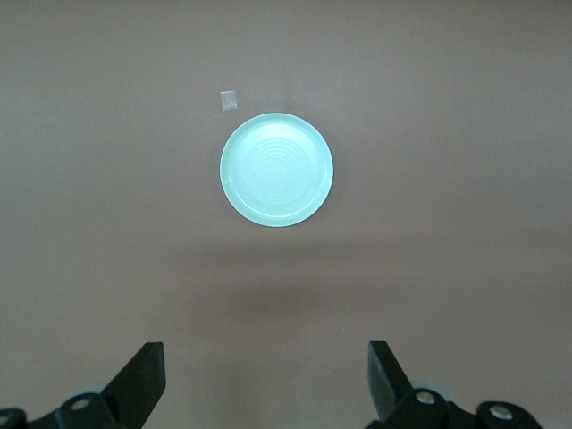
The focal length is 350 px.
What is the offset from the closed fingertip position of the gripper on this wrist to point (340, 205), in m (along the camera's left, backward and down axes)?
(-0.097, -0.423, -0.085)

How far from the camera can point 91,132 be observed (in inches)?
22.52

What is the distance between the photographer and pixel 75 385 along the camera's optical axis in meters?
0.646

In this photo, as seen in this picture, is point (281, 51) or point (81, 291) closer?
point (281, 51)

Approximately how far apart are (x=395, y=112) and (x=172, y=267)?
1.510ft

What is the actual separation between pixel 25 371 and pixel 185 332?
315 mm

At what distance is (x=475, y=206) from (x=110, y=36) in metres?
0.659

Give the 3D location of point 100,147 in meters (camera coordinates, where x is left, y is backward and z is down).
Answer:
(0.315, -0.576, -0.118)

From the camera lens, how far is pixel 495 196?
0.581m

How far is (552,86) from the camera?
21.72 inches

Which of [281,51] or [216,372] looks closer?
[281,51]

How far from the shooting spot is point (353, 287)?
2.001 feet

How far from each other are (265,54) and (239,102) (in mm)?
85

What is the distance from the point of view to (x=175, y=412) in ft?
2.145

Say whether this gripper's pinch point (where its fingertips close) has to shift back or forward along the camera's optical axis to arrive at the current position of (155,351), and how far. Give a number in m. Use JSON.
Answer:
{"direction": "back", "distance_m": 0.023}

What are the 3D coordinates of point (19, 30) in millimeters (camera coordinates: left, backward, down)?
(428, -548, -298)

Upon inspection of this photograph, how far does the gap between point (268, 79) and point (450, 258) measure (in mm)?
431

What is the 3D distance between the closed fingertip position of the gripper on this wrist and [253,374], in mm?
529

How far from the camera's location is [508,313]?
2.017ft

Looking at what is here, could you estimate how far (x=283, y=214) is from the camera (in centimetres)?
58.8

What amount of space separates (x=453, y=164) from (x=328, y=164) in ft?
0.688

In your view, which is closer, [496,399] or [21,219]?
[21,219]

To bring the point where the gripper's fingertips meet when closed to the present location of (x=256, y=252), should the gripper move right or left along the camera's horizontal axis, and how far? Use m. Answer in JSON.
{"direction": "left", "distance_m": 0.045}

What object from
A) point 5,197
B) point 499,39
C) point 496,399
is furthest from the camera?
point 496,399

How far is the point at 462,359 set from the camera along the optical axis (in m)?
0.630

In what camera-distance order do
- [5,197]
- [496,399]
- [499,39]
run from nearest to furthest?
[499,39] → [5,197] → [496,399]

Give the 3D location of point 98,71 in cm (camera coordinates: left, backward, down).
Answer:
(30.8, -55.6, -23.9)
